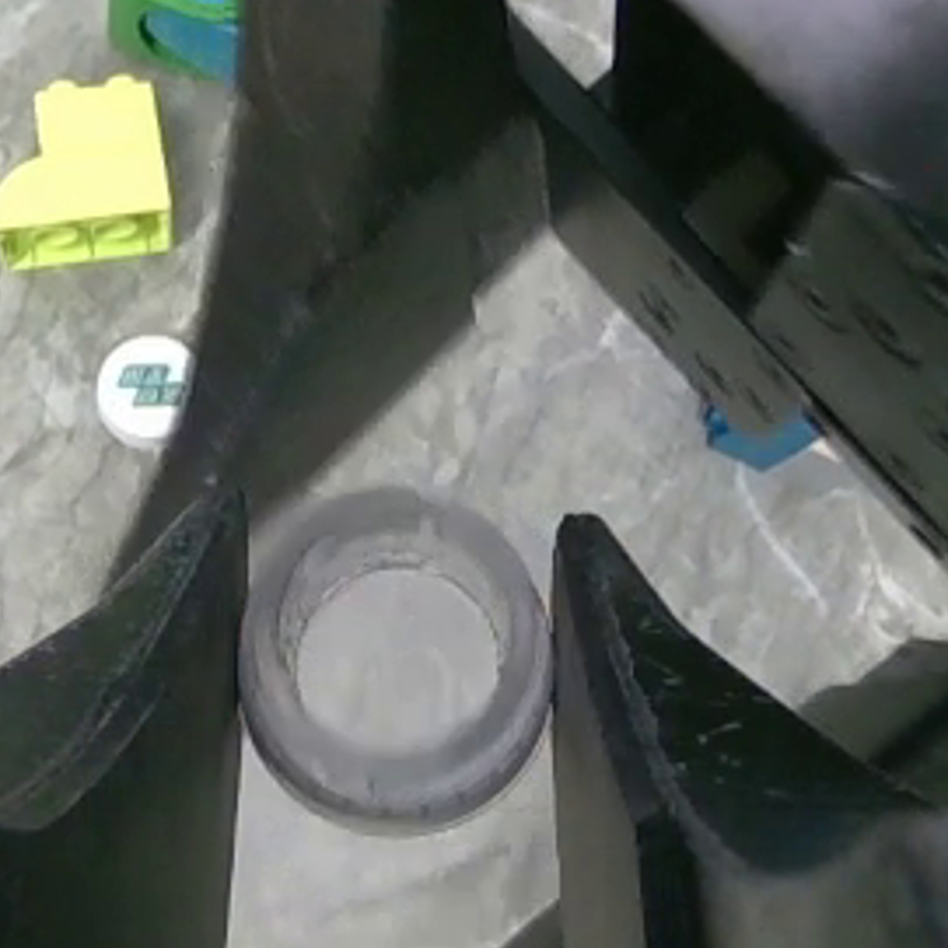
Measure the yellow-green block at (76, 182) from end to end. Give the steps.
Actual span ≈ 5.1 cm
Edge pixels: (62, 81), (87, 261)
Span in pixels = √((87 - 62)² + (261 - 81)²) = 182 px
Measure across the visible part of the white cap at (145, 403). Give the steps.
Actual span ≈ 3.0 cm
Edge pixels: (145, 337), (145, 446)
Span in pixels = 446 - 337 = 109 px
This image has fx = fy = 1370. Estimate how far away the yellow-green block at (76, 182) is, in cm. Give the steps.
Depth = focal length · actual span / span in pixels = 1370 · 5.1 / 182 = 38.4 cm
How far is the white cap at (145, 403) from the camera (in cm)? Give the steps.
Depth = focal length · actual span / span in pixels = 1370 · 3.0 / 109 = 37.7 cm
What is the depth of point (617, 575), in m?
0.128
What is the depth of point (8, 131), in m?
0.399
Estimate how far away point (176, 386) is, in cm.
37.4
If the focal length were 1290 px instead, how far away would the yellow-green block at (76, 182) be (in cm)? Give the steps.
Depth = focal length · actual span / span in pixels = 1290 · 5.1 / 182 = 36.1 cm
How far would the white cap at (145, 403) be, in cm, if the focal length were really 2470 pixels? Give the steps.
Depth = focal length · actual span / span in pixels = 2470 · 3.0 / 109 = 68.0 cm
